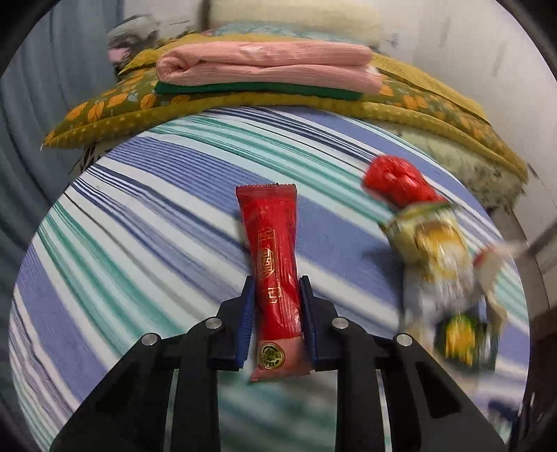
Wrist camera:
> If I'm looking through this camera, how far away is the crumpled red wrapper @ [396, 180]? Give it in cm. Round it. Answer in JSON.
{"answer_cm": 17}
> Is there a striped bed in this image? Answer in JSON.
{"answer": true}
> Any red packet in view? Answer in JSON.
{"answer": true}
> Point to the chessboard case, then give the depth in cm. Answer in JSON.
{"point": null, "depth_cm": null}
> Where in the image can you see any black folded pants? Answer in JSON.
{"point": null}
